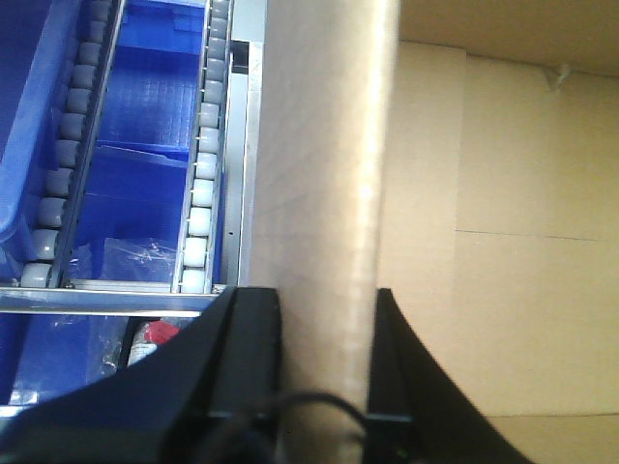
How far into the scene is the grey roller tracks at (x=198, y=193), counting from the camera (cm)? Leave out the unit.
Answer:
53.2
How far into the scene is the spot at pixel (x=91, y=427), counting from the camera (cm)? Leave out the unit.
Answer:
5.9
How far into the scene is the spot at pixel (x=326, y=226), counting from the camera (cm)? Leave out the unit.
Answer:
8.5
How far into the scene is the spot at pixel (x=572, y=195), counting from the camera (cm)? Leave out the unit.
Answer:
36.0
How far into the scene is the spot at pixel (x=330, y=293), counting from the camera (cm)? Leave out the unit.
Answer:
8.2
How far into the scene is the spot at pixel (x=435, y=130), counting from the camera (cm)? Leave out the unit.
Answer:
33.9
